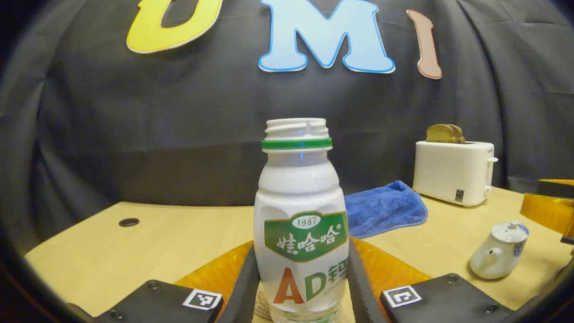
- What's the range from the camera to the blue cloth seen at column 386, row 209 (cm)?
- 39.1 centimetres
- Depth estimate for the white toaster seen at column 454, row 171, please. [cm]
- 39.3 centimetres
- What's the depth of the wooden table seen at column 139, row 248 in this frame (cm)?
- 29.5 centimetres
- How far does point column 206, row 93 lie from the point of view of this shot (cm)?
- 46.7 centimetres
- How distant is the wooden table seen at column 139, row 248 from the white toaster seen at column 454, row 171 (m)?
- 0.710 metres
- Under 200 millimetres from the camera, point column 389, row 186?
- no
